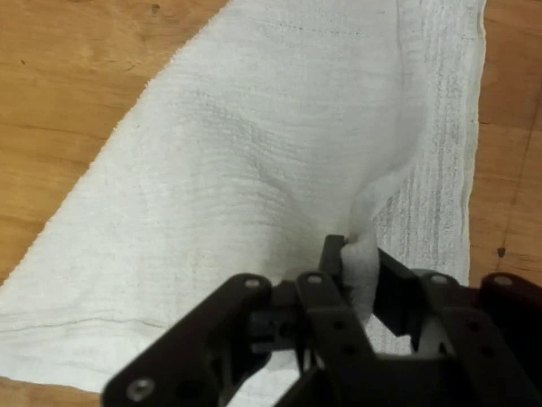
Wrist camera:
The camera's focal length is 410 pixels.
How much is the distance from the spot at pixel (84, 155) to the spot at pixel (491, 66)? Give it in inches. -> about 10.6 inches
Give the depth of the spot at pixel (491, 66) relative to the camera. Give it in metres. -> about 0.251 metres
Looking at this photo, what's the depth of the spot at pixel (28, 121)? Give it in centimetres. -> about 29.0 centimetres
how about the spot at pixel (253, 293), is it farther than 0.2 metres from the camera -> no
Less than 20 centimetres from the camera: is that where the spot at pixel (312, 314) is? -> yes
